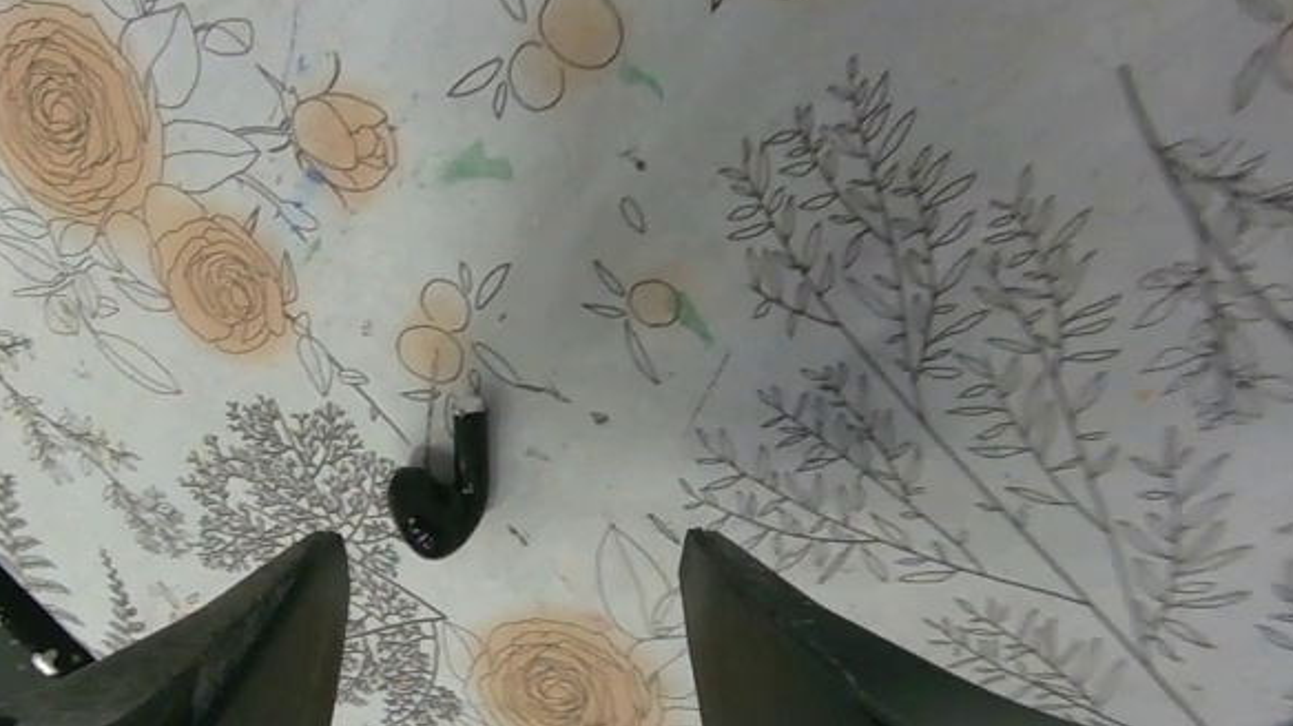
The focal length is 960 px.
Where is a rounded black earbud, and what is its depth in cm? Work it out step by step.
Position in the image: (435, 507)
Edges: (401, 534), (488, 453)
Apparent size = √((488 - 401)² + (534 - 453)²) = 119 px
Actual size ≈ 2.3 cm
Distance from the camera = focal length · actual size / apparent size = 960 · 2.3 / 119 = 18.6 cm
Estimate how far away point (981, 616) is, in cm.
16.1
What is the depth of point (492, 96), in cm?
14.7
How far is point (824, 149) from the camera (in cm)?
13.5
